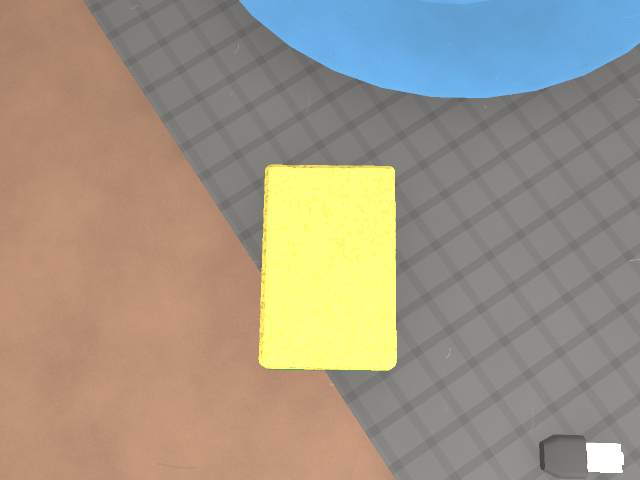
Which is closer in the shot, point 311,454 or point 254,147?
point 311,454

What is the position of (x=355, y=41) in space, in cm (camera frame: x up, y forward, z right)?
(9.3, 34.8, 1.7)

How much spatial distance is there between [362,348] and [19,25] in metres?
0.235

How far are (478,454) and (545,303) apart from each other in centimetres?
7.3

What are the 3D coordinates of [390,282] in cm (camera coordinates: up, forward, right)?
(-1.8, 31.1, 2.9)

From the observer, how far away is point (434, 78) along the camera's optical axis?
340 mm

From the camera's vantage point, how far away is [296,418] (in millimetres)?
326

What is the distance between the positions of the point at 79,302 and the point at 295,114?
0.436ft

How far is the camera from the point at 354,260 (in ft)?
1.028

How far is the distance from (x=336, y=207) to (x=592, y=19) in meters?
0.154

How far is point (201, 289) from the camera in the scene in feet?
1.114

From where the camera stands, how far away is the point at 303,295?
12.21 inches

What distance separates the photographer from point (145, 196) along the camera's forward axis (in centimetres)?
35.0

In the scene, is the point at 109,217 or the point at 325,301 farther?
the point at 109,217

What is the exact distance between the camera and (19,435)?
0.326 meters

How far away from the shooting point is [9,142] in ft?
1.171

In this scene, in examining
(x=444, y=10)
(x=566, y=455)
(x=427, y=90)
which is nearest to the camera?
(x=566, y=455)

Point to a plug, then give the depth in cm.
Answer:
(578,457), 30.8 cm
